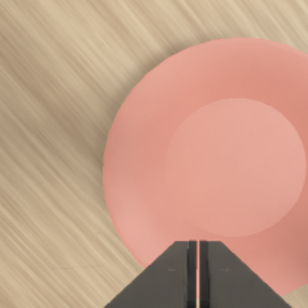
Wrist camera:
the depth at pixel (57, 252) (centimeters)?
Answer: 24.7 centimeters
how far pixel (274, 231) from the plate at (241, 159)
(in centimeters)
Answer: 5.0 centimeters
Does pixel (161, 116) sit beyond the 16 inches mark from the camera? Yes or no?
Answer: no
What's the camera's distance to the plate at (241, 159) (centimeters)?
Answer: 21.9 centimeters
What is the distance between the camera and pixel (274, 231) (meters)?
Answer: 0.226 meters
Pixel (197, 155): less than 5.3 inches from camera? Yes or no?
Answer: no
